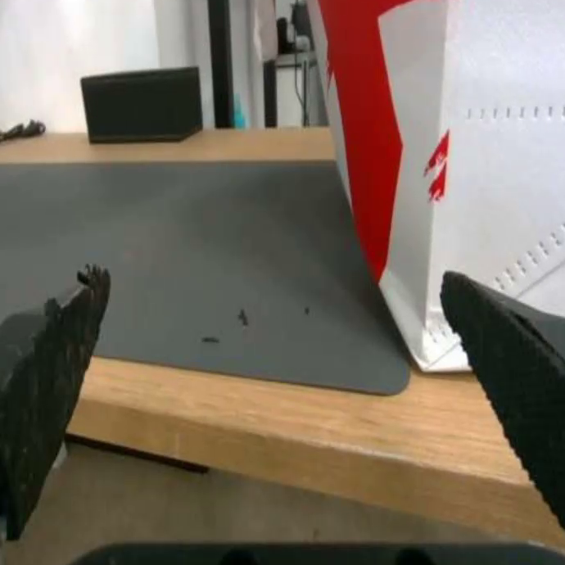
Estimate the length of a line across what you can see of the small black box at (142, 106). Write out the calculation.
True size ≈ 22.8 cm
Edge pixels: (85, 112), (200, 102)
Apparent size = √((200 − 85)² + (112 − 102)²) = 115 px
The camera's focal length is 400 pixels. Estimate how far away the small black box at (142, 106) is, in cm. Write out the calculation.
Depth = focal length × true size / apparent size = 400 × 22.8 / 115 = 79.3 cm
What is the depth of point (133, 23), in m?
0.84
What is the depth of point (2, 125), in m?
1.00
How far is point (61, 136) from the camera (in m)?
0.91
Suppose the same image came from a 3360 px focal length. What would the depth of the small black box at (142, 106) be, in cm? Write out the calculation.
Depth = focal length × true size / apparent size = 3360 × 22.8 / 115 = 666.2 cm
